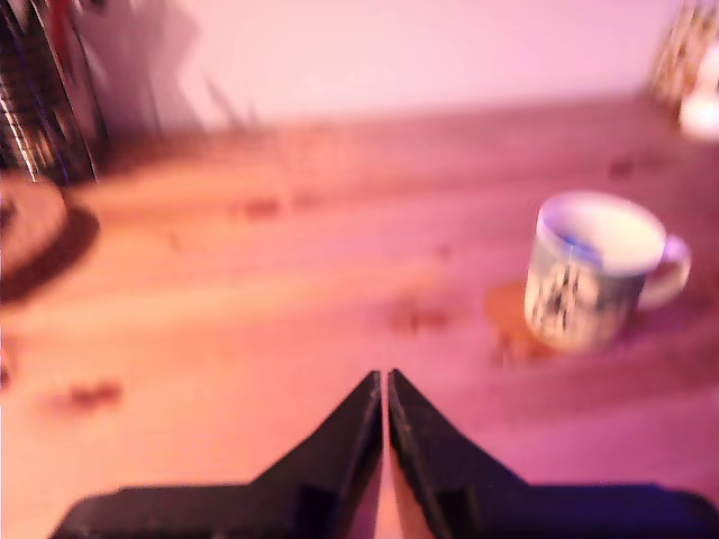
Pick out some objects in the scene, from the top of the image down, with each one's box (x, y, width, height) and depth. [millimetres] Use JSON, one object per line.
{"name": "dark metal container", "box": [0, 0, 108, 186], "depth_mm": 539}
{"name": "round wooden board", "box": [0, 172, 67, 106], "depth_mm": 514}

